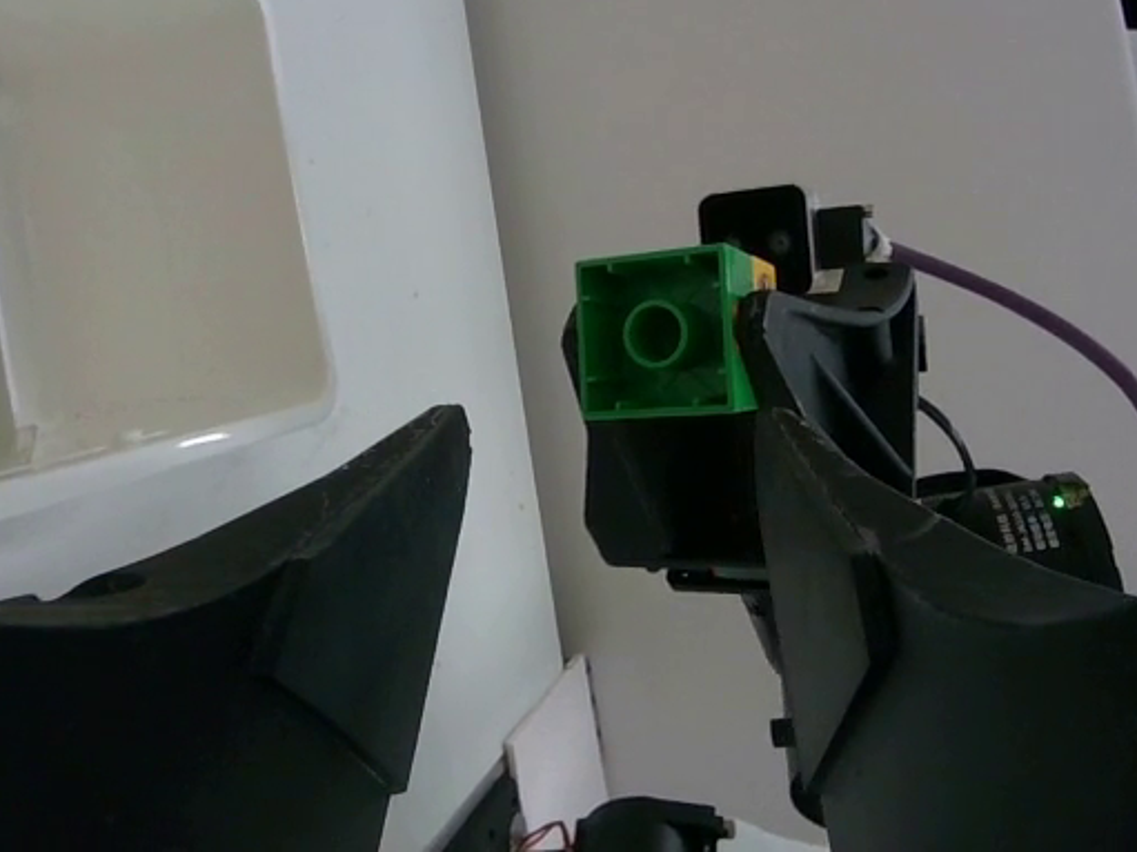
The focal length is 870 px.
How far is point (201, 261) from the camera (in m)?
0.271
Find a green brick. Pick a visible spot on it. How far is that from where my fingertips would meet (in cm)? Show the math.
Where the fingertips would meet: pixel (622, 425), depth: about 14.9 cm
Green brick: pixel (659, 357), depth: about 17.1 cm
Forward = object depth - fingertip depth = 17.1 - 14.9 = 2.2 cm
Right of the fingertips: about 0.6 cm
Down from the fingertips: about -1.1 cm
Distance = sqrt(forward^2 + right^2 + down^2) = sqrt(2.2^2 + 0.6^2 + (-1.1)^2) = 2.5 cm
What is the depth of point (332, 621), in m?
0.085
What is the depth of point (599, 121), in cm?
77.2
